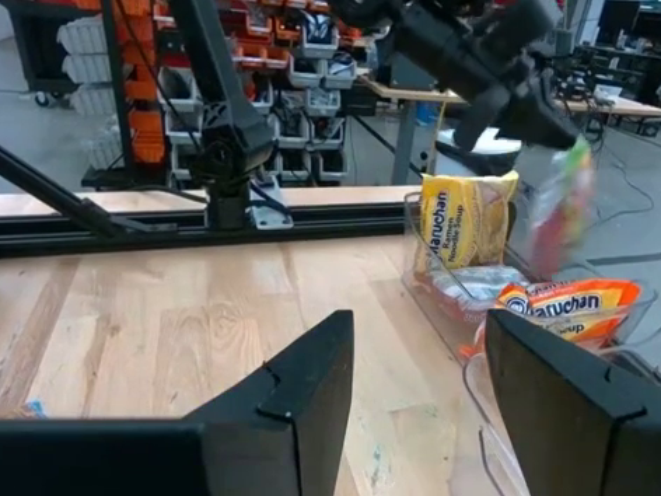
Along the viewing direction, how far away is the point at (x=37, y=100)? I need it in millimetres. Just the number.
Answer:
3783
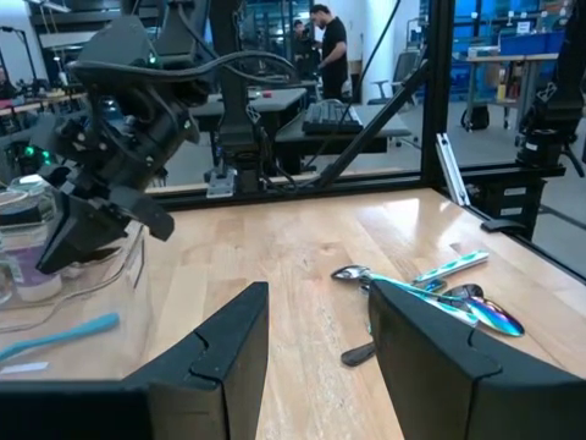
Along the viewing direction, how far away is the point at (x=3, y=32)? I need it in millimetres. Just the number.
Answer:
4300
